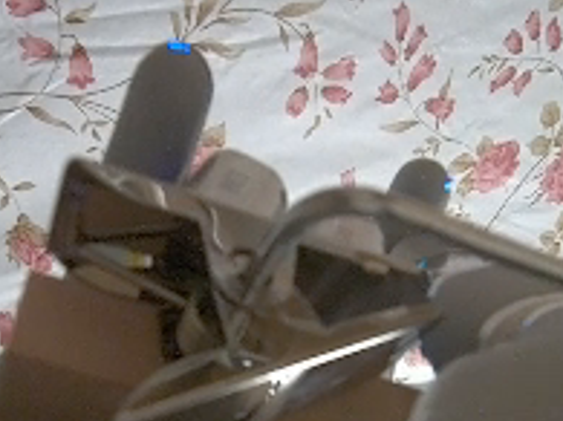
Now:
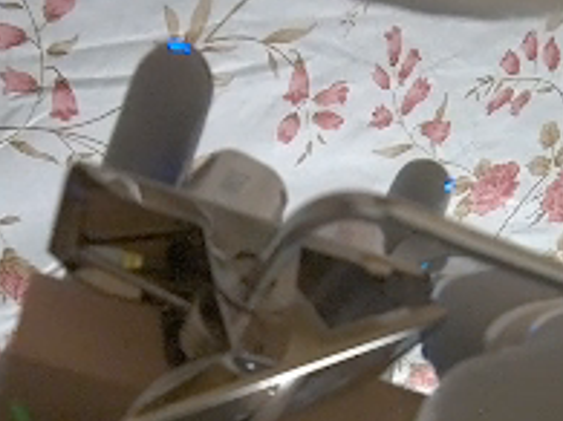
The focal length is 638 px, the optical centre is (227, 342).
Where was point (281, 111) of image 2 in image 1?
[291, 84]
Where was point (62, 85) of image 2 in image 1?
[79, 52]
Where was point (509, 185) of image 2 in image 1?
[510, 165]
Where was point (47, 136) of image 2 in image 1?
[63, 103]
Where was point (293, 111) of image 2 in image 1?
[302, 84]
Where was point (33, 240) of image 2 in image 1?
[47, 207]
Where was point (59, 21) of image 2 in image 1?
out of view
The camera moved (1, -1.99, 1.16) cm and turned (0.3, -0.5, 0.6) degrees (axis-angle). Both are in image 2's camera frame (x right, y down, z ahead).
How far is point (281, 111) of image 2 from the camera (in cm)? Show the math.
In image 1: (291, 84)
Lens distortion: small, but non-square pixels can throw off triangulation
Estimated depth ≈ 46.0 cm
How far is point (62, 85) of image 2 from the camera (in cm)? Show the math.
In image 1: (79, 52)
Lens distortion: small, but non-square pixels can throw off triangulation
Estimated depth ≈ 40.2 cm
